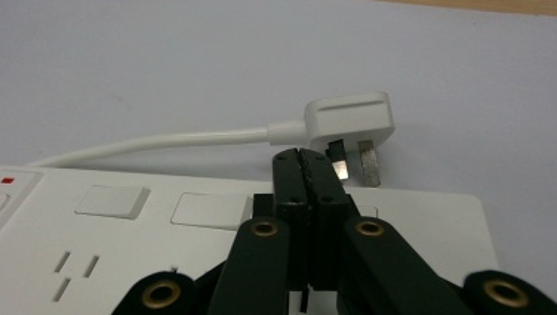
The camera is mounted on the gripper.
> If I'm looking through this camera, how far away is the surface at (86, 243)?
About 11.7 cm.
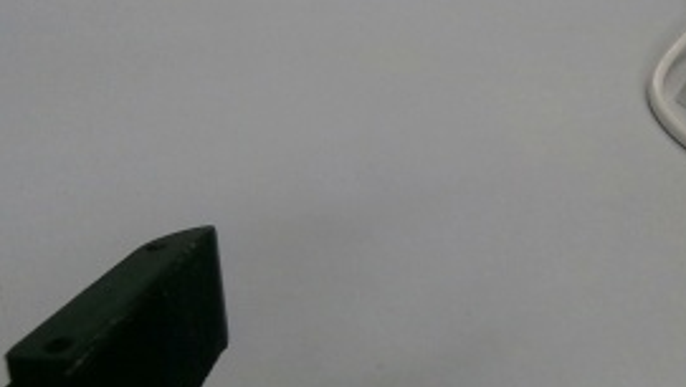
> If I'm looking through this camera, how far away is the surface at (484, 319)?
About 17.1 cm.
